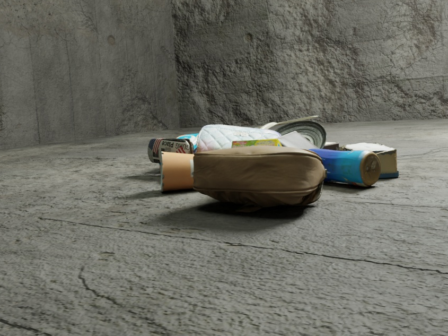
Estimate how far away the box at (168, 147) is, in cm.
116.8
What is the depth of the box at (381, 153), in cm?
100.5
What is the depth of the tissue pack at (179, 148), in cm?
128.4
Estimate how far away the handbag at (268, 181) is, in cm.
75.4
